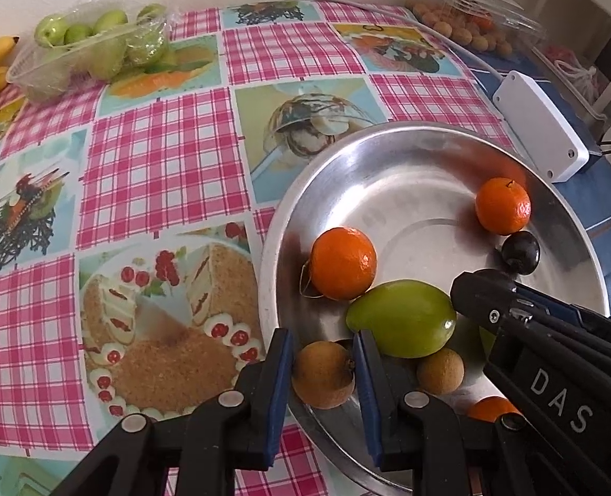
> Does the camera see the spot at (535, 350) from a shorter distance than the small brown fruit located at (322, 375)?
yep
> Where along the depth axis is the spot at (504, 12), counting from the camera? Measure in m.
0.260
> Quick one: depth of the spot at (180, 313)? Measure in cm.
16.9
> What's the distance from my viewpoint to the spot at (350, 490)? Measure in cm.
13.4
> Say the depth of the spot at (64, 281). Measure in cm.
16.8
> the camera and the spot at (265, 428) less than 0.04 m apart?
nope
